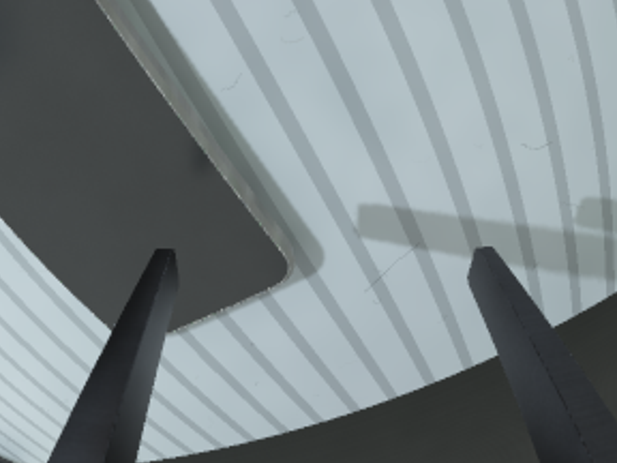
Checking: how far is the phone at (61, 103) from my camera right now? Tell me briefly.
The phone at (61, 103) sits 10.5cm from the camera.
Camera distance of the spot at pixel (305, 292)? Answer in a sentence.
Looking through the camera, the spot at pixel (305, 292) is about 15.7cm away.
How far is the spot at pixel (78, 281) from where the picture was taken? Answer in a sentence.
The camera sees the spot at pixel (78, 281) at a depth of 13.9cm.
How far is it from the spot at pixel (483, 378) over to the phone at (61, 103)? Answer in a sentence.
The vector from the spot at pixel (483, 378) to the phone at (61, 103) has a length of 56.3cm.
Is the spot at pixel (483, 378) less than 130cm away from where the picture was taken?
yes
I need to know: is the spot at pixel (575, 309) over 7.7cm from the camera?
yes
